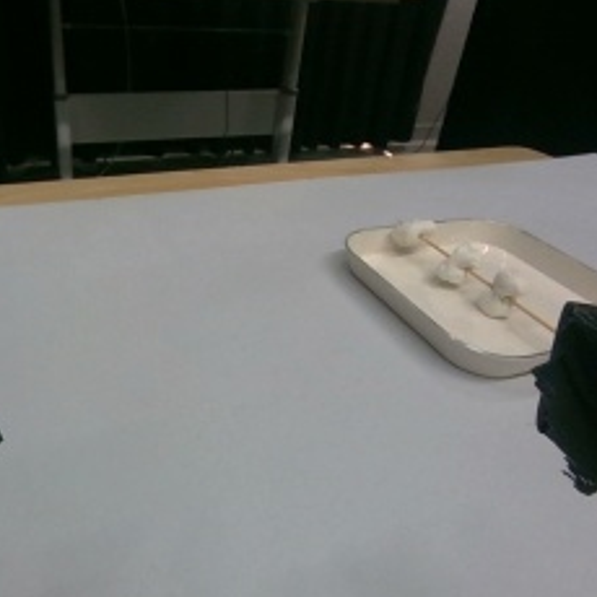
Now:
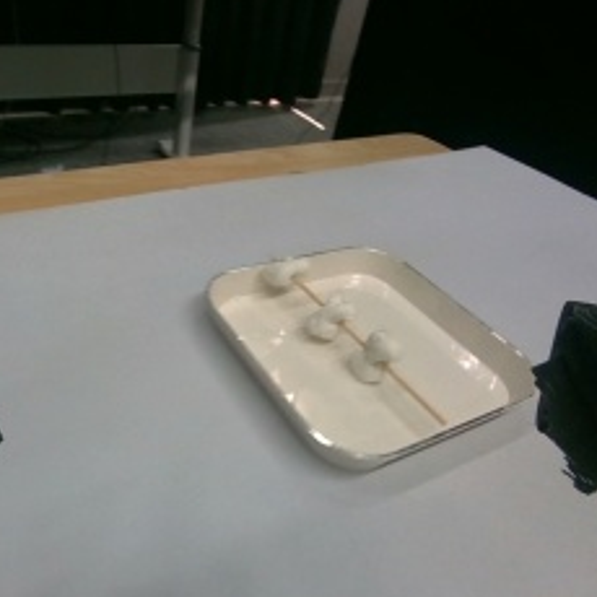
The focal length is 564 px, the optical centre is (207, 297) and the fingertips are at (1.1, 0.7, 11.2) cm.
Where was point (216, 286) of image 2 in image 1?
[353, 239]
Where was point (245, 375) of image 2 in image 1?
[384, 308]
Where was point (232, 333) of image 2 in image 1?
[373, 273]
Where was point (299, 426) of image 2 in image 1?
[440, 337]
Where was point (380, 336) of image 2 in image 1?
[507, 273]
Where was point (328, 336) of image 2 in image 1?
[456, 281]
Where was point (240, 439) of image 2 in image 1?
[385, 350]
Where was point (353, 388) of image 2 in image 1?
[483, 321]
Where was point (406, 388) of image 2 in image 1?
[534, 318]
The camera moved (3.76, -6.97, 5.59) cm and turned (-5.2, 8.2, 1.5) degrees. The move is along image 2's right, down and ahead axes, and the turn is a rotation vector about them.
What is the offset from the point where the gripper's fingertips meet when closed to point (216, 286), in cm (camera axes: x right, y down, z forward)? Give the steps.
In image 1: (353, 239)
Lens distortion: small
Corrected for the turn = (353, 239) rotated by (5.2, -8.2, -1.5) degrees = (269, 186)
Disparity in y = 186 - 286 = -100 px
Pixels from centre = 186 - 297 = -111 px
Depth = (focal length * move down - pixels from centre * move ahead) / disparity = (564 * (-6.97) - (-111) * 5.59) / (-100) = (-3931.08 - (-620.49)) / (-100) = -3310.59 / (-100) = 33.1 cm
Right of the camera = (x - centre x) * depth / focal length = (216 - 207) * 33.1 / 564 = 0.5 cm
Down from the camera = (y - centre y) * depth / focal length = (286 - 297) * 33.1 / 564 = -0.6 cm
From the fingertips = (right, down, depth) - fingertips = (0.5, -0.6, 33.1) - (1.1, 0.7, 11.2) = (-0.6, -1.3, 21.9) cm
Would closing now pinch that exact spot? no
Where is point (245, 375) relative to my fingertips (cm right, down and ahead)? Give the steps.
In image 1: (384, 308)
Lens distortion: small
Corrected for the turn = (384, 308) rotated by (5.2, -8.2, -1.5) degrees = (298, 254)
Disparity in y = 254 - 375 = -121 px
Pixels from centre = 254 - 297 = -43 px
Depth = (focal length * move down - pixels from centre * move ahead) / disparity = (564 * (-6.97) - (-43) * 5.59) / (-121) = (-3931.08 - (-240.37)) / (-121) = -3690.71 / (-121) = 30.5 cm
Right of the camera = (x - centre x) * depth / focal length = (245 - 207) * 30.5 / 564 = 2.1 cm
Down from the camera = (y - centre y) * depth / focal length = (375 - 297) * 30.5 / 564 = 4.2 cm
From the fingertips = (right, down, depth) - fingertips = (2.1, 4.2, 30.5) - (1.1, 0.7, 11.2) = (1.0, 3.5, 19.3) cm
Would closing now pinch that exact spot? no
